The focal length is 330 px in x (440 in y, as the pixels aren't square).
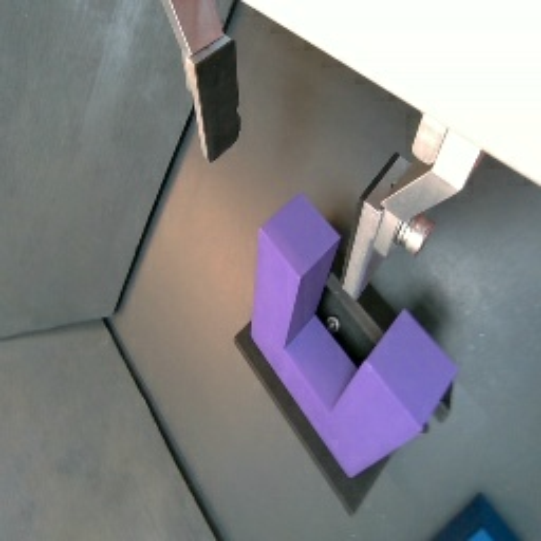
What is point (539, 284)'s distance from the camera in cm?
18.3

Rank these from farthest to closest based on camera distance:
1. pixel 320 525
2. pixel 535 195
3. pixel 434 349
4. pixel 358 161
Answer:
pixel 320 525, pixel 358 161, pixel 535 195, pixel 434 349

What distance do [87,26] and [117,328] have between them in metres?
0.24

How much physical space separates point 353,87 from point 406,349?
15.0 cm

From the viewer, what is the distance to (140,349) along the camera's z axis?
36.7cm

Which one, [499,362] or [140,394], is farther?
[140,394]

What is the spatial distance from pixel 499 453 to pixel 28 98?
0.41m

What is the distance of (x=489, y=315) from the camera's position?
196mm

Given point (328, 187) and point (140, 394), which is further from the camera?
point (140, 394)

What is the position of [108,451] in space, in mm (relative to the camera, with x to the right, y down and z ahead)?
(-160, 140, 337)

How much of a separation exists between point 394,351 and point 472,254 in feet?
0.31

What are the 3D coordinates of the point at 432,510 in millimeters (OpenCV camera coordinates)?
(112, 120, 218)

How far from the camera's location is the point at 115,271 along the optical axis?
0.36 m

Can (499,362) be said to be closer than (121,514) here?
Yes

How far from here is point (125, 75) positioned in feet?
0.94

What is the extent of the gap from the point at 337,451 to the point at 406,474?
0.185 feet

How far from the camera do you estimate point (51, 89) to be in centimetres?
28.7

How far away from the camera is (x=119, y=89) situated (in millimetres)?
291

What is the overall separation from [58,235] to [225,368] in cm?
20.3

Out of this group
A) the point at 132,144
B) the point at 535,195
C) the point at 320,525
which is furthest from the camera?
the point at 132,144

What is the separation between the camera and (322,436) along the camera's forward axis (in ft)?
0.73

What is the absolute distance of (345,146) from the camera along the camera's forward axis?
9.34 inches

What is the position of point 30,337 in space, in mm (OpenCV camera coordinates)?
(-274, 59, 382)
